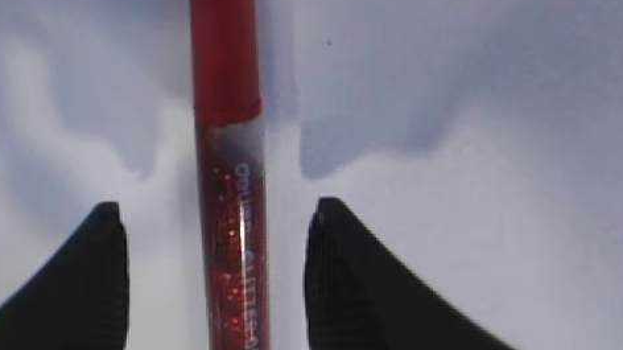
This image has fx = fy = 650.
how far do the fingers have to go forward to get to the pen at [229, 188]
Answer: 1.2 cm
